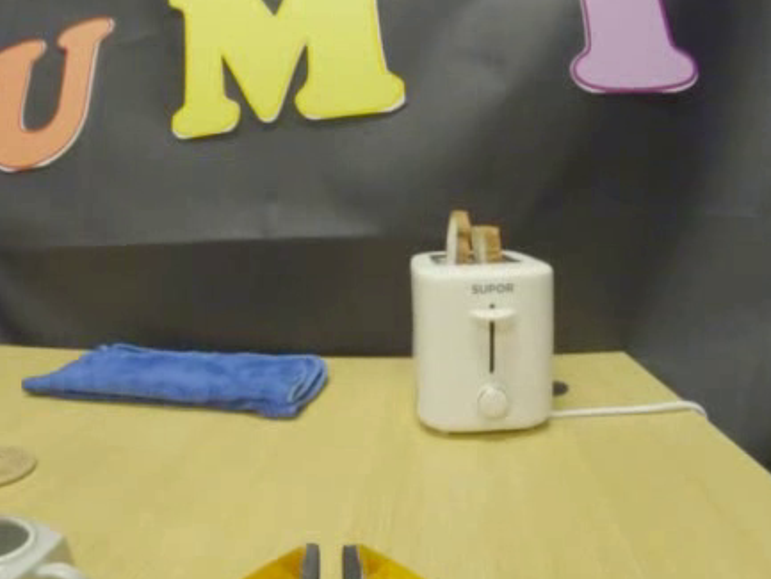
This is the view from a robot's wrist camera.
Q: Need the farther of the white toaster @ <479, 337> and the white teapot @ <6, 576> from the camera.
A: The white toaster
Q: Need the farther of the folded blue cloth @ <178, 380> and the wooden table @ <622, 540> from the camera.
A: The folded blue cloth
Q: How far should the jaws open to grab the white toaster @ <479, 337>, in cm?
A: Around 11.5 cm
